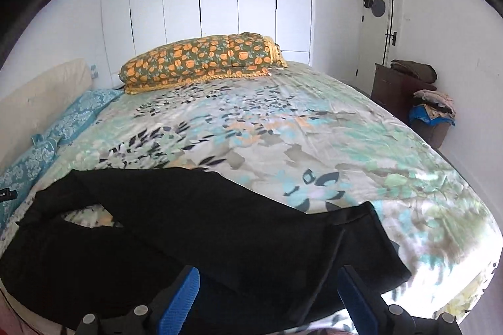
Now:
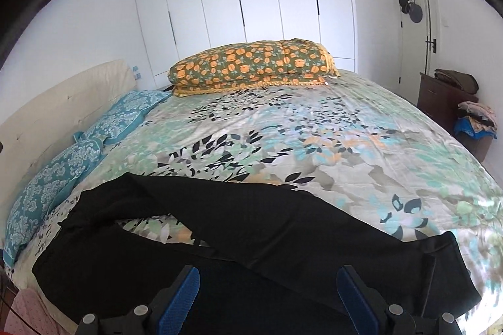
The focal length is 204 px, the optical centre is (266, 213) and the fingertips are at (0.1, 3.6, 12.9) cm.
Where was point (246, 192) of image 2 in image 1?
[157, 176]
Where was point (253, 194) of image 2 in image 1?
[162, 177]
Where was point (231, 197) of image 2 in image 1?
[145, 181]
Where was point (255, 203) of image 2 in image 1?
[162, 185]
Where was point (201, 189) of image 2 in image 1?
[124, 178]
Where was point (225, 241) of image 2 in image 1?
[134, 221]
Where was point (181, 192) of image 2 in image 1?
[109, 182]
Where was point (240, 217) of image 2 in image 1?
[148, 199]
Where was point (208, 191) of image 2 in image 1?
[128, 179]
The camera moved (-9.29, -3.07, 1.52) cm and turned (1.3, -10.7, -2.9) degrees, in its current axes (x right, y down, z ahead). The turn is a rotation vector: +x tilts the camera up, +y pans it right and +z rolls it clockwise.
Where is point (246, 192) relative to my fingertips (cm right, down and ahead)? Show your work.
In image 1: (157, 176)
Lens distortion: too large to triangulate
Depth by eye ≈ 33.2 cm
Right of the camera = (x - centre x) × depth / focal length = (246 - 266) × 33.2 / 204 = -3.3 cm
Down from the camera = (y - centre y) × depth / focal length = (192 - 213) × 33.2 / 204 = -3.4 cm
Offset = (right, down, depth) - fingertips = (-3.3, -3.4, 33.2) - (0.1, 3.6, 12.9) = (-3.4, -7.0, 20.3) cm
Between the fingers? no
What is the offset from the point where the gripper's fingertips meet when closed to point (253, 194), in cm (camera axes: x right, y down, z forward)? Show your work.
In image 1: (162, 177)
Lens distortion: too large to triangulate
Depth by eye ≈ 32.8 cm
Right of the camera = (x - centre x) × depth / focal length = (253 - 266) × 32.8 / 204 = -2.1 cm
Down from the camera = (y - centre y) × depth / focal length = (194 - 213) × 32.8 / 204 = -3.1 cm
Offset = (right, down, depth) - fingertips = (-2.1, -3.1, 32.8) - (0.1, 3.6, 12.9) = (-2.2, -6.7, 19.9) cm
Between the fingers? no
